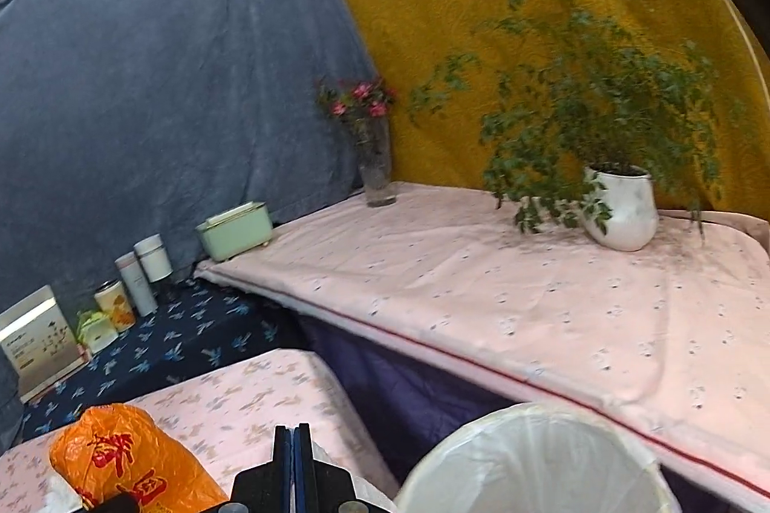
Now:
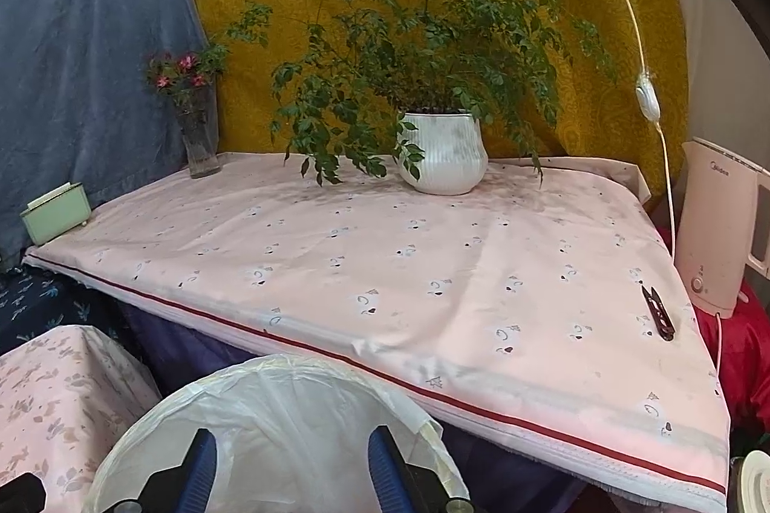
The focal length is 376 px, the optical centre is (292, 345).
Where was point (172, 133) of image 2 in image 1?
[343, 160]
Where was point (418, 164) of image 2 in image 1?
[606, 222]
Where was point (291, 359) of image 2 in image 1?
[551, 407]
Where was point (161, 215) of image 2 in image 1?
[360, 245]
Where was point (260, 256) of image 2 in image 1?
[495, 304]
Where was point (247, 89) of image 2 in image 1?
[419, 121]
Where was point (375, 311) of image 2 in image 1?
[610, 368]
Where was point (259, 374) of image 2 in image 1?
[525, 418]
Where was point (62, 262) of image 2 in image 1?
[262, 284]
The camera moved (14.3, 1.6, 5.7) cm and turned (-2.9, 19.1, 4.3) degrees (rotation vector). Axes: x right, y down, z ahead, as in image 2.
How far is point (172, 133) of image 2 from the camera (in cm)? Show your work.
Match in image 1: (343, 160)
Lens distortion: too large to triangulate
Depth ~ 107.5 cm
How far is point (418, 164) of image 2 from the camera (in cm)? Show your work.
Match in image 1: (606, 222)
Lens distortion: too large to triangulate
Depth ~ 50.8 cm
